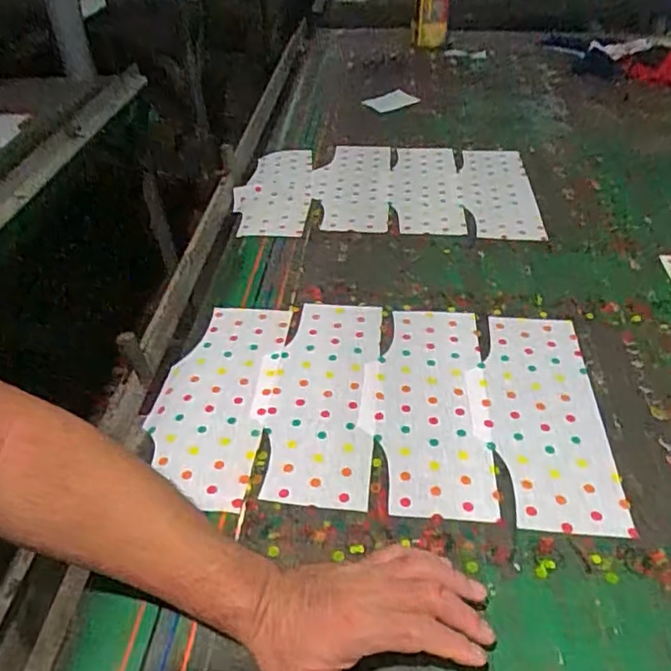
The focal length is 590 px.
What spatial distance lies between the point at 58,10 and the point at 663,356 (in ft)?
7.92

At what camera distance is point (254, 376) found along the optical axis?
67.5cm

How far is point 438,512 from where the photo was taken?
0.53 meters

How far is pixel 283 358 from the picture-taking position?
27.22 inches

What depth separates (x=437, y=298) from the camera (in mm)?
773

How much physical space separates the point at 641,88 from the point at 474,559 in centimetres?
126.4

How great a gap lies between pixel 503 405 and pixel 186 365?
367mm

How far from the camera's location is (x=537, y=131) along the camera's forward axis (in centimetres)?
131.3

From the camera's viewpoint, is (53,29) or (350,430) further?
(53,29)

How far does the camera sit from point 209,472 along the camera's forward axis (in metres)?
0.58

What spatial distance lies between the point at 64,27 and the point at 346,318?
2.15 meters

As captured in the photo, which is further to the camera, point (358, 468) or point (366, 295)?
point (366, 295)

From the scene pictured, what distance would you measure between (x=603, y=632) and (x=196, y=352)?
0.51m

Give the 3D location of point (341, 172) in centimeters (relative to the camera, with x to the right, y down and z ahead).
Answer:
(1.2, -30.0, 108.0)

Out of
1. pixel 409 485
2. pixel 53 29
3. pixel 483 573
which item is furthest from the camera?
pixel 53 29

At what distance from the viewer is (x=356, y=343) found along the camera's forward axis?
710 mm

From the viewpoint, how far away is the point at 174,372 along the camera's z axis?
2.271 ft

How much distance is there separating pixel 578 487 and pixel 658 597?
10.8cm

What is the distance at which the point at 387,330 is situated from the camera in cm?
72.8

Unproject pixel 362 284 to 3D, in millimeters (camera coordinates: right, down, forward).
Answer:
(37, -70, 800)

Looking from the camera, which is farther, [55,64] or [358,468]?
[55,64]

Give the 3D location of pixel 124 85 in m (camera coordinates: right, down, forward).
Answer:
(-0.790, -0.936, 2.191)

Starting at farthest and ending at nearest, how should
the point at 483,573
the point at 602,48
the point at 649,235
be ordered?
1. the point at 602,48
2. the point at 649,235
3. the point at 483,573
